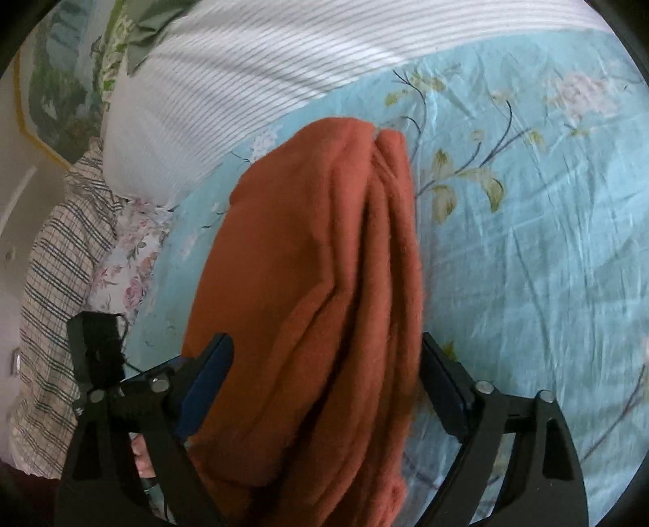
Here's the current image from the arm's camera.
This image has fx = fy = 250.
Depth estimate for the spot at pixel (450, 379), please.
73 mm

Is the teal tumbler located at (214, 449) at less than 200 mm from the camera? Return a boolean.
I don't see the teal tumbler anywhere in the frame.

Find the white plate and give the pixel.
I don't see a white plate.

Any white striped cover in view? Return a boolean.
True

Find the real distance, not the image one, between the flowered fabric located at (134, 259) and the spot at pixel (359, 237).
730 mm

